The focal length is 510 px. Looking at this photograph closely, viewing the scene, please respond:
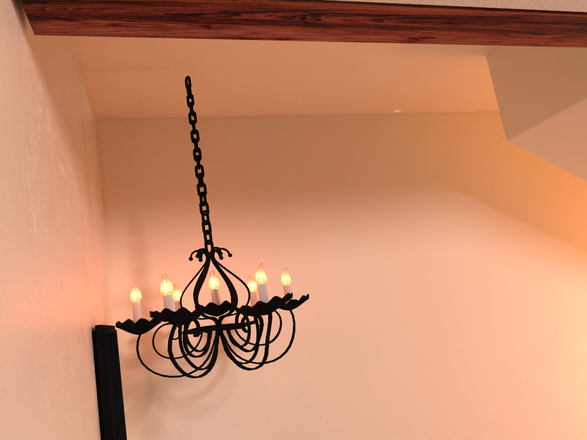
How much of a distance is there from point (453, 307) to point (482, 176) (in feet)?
2.27

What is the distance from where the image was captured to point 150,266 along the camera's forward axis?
2039 mm

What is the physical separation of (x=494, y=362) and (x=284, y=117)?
4.89 ft

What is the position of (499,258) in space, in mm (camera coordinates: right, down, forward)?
(994, 86, 2457)

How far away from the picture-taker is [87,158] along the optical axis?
66.1 inches

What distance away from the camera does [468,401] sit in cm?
228

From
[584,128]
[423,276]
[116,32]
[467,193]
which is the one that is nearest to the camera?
[116,32]

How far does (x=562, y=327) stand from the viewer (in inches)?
97.3

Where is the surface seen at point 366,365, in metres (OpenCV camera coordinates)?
(0.31, 0.54, 2.19)

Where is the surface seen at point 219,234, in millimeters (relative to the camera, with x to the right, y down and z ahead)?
(-310, -24, 2136)

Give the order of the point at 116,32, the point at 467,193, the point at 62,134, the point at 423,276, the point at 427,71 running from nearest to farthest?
the point at 116,32
the point at 62,134
the point at 427,71
the point at 423,276
the point at 467,193

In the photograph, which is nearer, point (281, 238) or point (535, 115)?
point (535, 115)

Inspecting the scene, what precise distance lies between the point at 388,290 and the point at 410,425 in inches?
23.1

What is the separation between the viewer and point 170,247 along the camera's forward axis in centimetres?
207

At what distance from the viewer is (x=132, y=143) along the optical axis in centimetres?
213

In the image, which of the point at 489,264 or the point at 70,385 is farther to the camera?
the point at 489,264

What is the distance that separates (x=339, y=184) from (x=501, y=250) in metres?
0.87

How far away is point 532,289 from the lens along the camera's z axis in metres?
2.47

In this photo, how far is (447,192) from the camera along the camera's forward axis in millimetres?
2463

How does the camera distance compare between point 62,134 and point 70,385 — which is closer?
point 70,385

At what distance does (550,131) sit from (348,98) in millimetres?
844

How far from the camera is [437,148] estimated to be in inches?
98.7

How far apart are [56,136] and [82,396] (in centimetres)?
56
